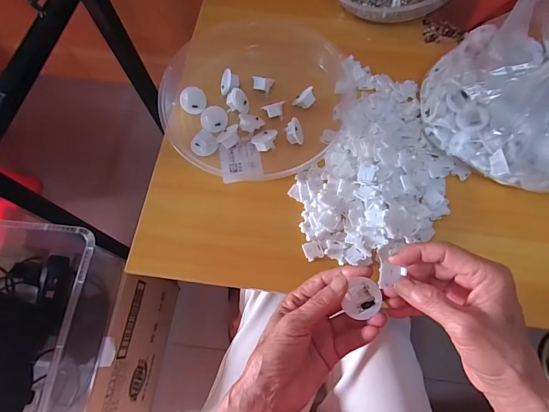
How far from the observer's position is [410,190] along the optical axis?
1.388 ft

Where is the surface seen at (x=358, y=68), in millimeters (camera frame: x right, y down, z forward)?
(115, -187, 491)

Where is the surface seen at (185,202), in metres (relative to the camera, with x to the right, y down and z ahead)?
(-0.104, -0.004, 0.438)

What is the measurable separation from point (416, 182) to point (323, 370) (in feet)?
0.78

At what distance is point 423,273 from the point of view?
287 millimetres

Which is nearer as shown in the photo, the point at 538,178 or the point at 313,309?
the point at 313,309

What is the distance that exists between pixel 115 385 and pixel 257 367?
499mm

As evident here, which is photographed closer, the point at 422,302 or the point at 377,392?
the point at 422,302

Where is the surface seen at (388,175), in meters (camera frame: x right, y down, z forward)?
(0.132, -0.035, 0.417)

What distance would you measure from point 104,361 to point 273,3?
628mm

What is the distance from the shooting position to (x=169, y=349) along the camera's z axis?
90.1cm

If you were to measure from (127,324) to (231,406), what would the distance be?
0.46 metres

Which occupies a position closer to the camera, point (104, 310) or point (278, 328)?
point (278, 328)

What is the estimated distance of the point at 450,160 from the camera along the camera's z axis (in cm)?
43.6

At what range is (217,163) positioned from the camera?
458 mm

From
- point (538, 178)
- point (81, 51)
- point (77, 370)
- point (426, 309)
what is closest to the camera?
point (426, 309)

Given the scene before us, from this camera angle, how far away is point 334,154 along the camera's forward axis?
44.5 centimetres

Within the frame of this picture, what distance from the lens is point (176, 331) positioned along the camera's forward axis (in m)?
0.92

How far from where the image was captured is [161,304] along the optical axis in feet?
2.67

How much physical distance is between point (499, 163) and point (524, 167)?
3.4 centimetres

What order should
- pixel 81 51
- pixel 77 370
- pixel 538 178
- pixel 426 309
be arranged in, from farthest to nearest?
pixel 81 51
pixel 77 370
pixel 538 178
pixel 426 309

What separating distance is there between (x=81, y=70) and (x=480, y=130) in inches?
41.78

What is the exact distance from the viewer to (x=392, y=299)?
0.29 metres
